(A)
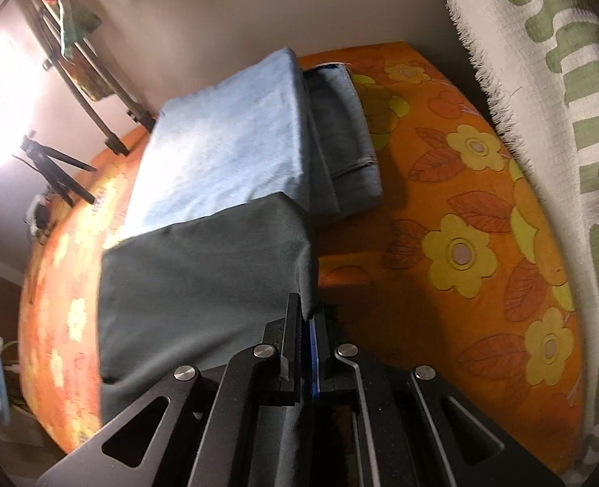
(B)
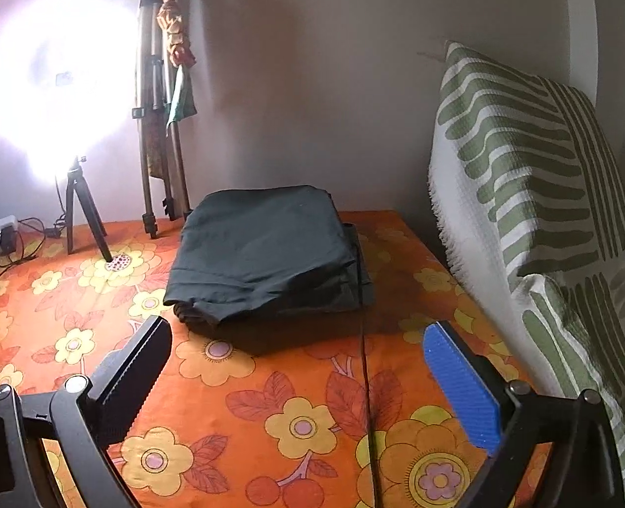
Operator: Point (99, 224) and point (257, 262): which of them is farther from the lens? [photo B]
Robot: point (99, 224)
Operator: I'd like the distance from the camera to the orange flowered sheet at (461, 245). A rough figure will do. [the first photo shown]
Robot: 18 cm
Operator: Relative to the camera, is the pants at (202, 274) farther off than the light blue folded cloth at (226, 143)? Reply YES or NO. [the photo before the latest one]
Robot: NO
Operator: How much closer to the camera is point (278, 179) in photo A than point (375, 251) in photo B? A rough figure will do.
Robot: 41 cm
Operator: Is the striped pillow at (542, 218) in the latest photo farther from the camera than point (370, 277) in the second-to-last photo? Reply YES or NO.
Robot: YES
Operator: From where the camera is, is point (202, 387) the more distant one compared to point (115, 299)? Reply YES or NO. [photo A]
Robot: NO
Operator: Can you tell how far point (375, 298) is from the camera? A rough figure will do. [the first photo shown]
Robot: 18 cm
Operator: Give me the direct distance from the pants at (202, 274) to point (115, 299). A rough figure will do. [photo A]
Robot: 12 cm
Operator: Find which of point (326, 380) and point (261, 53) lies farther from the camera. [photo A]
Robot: point (261, 53)
